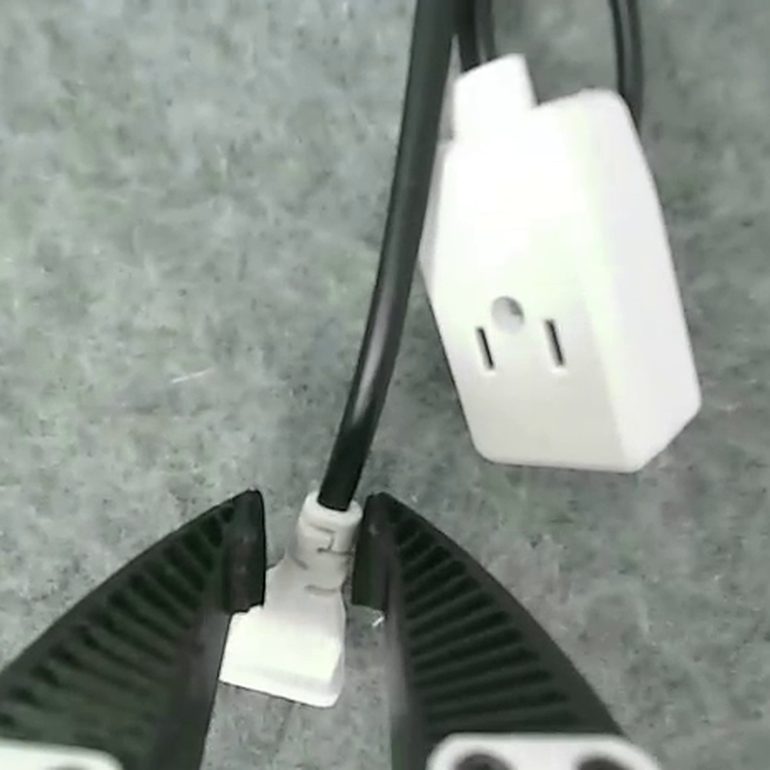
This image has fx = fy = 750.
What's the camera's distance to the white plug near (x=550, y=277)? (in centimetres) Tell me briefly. The depth of the white plug near (x=550, y=277) is 10.6 cm.
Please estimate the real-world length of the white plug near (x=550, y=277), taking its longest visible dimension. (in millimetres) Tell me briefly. The object referred to as the white plug near (x=550, y=277) is roughly 60 mm long.
